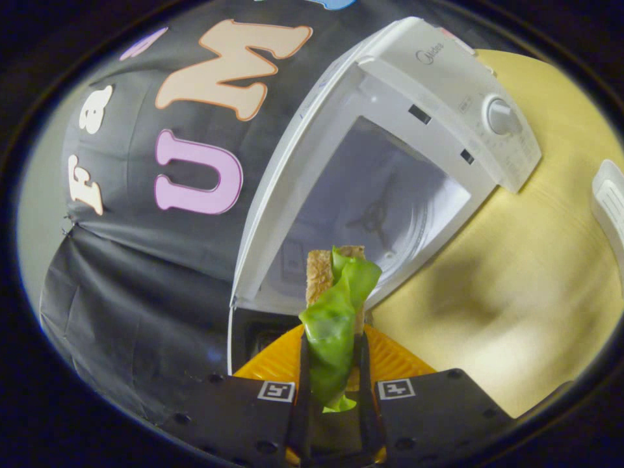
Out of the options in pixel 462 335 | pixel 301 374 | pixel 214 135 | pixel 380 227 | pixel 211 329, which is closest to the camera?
pixel 301 374

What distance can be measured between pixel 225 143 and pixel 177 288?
2.049 feet

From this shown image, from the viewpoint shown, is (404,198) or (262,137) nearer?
(404,198)

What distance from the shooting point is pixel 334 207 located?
426 millimetres

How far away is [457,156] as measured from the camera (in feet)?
0.504

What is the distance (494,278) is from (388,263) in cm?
16.6

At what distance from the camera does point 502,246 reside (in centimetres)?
17.1

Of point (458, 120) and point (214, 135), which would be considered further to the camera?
point (214, 135)

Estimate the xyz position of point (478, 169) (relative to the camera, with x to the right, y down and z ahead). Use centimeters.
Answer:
(18.1, -8.4, 16.3)

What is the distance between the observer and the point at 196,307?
0.661m

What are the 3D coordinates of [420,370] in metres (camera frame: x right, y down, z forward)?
(0.049, 0.073, 0.067)

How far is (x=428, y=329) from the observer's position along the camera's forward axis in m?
0.237

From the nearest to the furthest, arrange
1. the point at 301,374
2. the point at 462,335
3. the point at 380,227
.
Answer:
1. the point at 301,374
2. the point at 462,335
3. the point at 380,227

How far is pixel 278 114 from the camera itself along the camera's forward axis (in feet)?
1.351

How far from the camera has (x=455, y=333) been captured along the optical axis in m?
0.194

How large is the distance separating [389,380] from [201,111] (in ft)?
1.953

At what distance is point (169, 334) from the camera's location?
2.058 ft

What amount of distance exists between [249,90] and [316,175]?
403 millimetres

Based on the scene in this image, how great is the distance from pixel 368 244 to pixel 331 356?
283 millimetres

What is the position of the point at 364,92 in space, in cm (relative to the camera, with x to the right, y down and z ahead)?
(3.3, -11.4, 11.0)

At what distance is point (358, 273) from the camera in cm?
11.3

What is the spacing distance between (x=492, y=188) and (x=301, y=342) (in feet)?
0.932

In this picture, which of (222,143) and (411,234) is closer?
(411,234)
